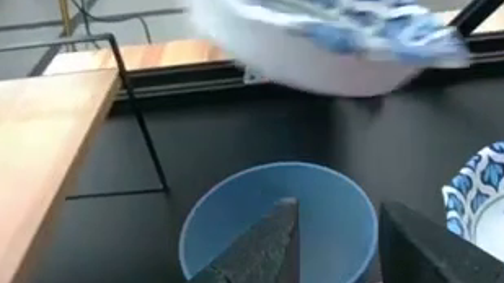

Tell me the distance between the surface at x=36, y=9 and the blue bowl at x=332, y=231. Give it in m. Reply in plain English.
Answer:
A straight line from the surface at x=36, y=9 to the blue bowl at x=332, y=231 would be 3.338 m long.
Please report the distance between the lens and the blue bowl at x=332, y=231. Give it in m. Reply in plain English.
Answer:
As far as I can tell, the blue bowl at x=332, y=231 is 0.447 m from the camera.
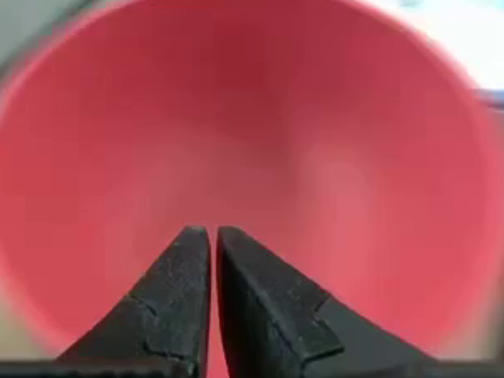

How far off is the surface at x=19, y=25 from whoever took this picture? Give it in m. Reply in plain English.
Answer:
The estimated depth of the surface at x=19, y=25 from the camera is 1.830 m.
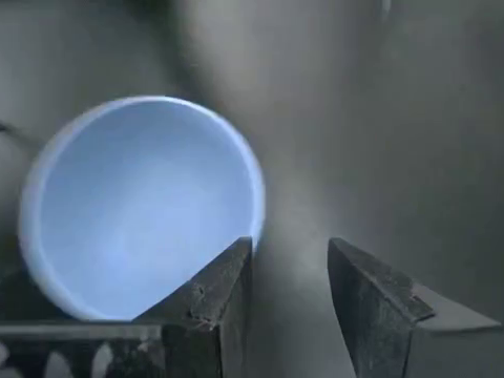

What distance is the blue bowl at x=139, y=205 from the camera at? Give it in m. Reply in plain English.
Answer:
From the lens, the blue bowl at x=139, y=205 is about 0.281 m away.
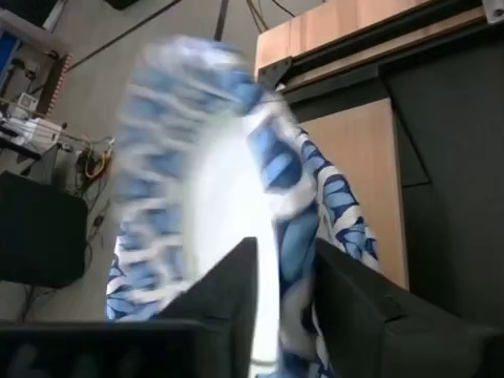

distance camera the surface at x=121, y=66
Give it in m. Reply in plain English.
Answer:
The picture puts the surface at x=121, y=66 at a depth of 3.088 m.
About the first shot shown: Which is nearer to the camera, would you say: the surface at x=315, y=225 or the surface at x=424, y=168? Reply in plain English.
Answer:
Depth-wise, of the surface at x=315, y=225 and the surface at x=424, y=168, the nearer is the surface at x=315, y=225.
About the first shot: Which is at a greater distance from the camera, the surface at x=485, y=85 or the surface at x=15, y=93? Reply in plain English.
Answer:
Given the surface at x=485, y=85 and the surface at x=15, y=93, the farther one from the lens is the surface at x=485, y=85.
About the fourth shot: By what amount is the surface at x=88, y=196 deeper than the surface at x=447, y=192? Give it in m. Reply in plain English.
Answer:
Measured from the camera, the surface at x=88, y=196 sits behind the surface at x=447, y=192 by 2.226 m.
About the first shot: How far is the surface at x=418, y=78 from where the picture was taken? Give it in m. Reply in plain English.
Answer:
The camera depth at the surface at x=418, y=78 is 0.652 m.
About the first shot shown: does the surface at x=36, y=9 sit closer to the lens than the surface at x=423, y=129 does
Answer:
no
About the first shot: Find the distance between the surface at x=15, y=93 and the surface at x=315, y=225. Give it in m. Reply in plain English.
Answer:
A straight line from the surface at x=15, y=93 to the surface at x=315, y=225 would be 0.284 m long.
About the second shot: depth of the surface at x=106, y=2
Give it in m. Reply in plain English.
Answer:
The surface at x=106, y=2 is at a depth of 1.928 m.
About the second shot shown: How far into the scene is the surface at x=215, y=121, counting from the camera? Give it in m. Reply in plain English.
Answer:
The distance from the camera to the surface at x=215, y=121 is 0.217 m.
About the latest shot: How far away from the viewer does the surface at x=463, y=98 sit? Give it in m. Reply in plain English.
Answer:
The camera sees the surface at x=463, y=98 at a depth of 0.354 m.
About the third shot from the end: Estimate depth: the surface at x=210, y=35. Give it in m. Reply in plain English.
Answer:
The range from the camera to the surface at x=210, y=35 is 0.203 m.
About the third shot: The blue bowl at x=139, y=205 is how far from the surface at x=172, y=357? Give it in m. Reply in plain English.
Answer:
The real-world distance between the surface at x=172, y=357 and the blue bowl at x=139, y=205 is approximately 0.258 m.
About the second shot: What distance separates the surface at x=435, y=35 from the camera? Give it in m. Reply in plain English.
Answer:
The estimated depth of the surface at x=435, y=35 from the camera is 0.340 m.
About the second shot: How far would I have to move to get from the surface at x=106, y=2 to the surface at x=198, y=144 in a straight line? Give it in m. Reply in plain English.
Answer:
A straight line from the surface at x=106, y=2 to the surface at x=198, y=144 would be 1.913 m long.
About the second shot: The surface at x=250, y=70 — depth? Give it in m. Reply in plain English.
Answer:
The depth of the surface at x=250, y=70 is 0.211 m.
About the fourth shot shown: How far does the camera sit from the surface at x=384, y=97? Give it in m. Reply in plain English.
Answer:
The surface at x=384, y=97 is at a depth of 0.409 m.
